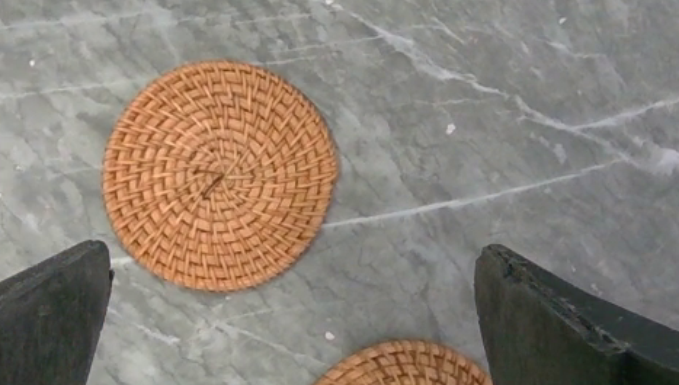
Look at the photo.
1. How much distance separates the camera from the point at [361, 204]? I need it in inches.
11.2 in
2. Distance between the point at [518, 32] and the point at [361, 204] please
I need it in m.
0.109 m
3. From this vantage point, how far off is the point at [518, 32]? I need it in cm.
29.5 cm
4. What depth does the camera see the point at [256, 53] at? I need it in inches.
10.8 in
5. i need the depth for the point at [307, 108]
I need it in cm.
27.6 cm
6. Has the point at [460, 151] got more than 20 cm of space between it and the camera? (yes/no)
yes
